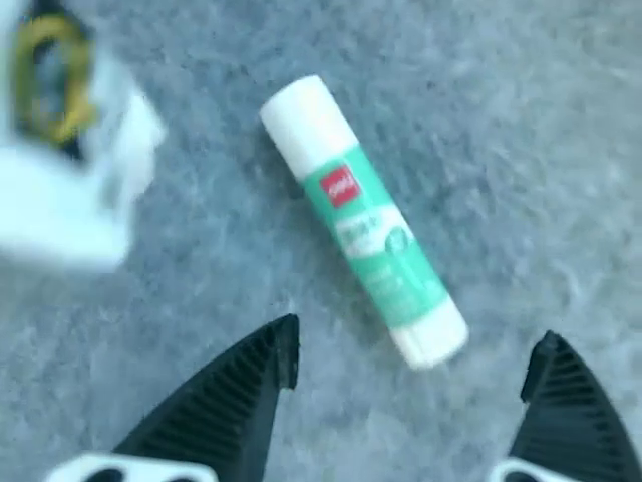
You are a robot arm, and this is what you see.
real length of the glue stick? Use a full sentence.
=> The estimate for the length of the glue stick is 8.9 centimetres.
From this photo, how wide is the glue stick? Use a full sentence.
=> A grasp on the glue stick requires a jaw opening of about 2.0 centimetres.
